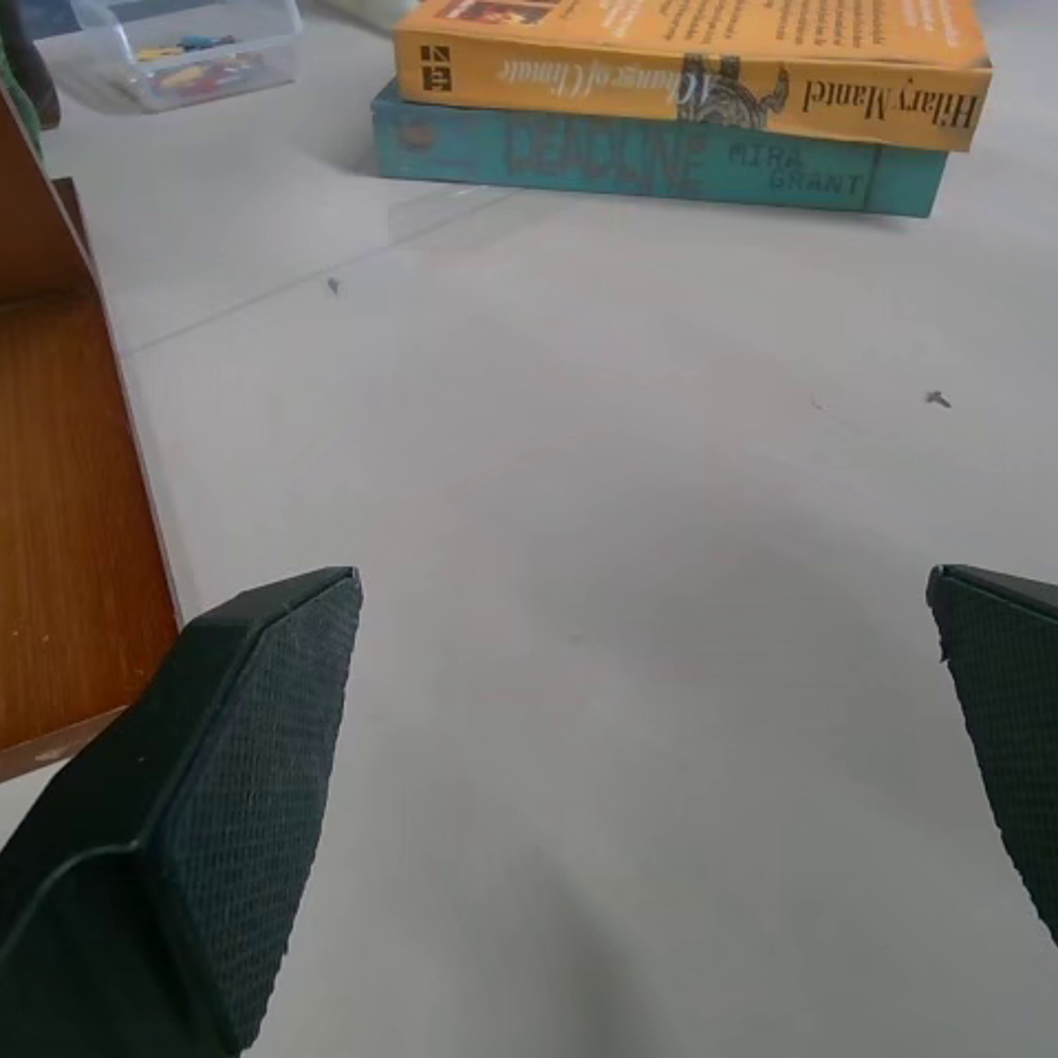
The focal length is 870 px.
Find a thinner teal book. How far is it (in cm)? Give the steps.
Location: (653, 159)
Opposite edges: (374, 126), (933, 200)
Span in the image = sqrt((933 - 374)^2 + (200 - 126)^2) = 564 px
True span: about 23.3 cm
Distance = focal length * true span / span in the image = 870 * 23.3 / 564 = 35.9 cm
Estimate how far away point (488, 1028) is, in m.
0.136
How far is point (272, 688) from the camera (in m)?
0.075
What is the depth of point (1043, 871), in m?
0.078
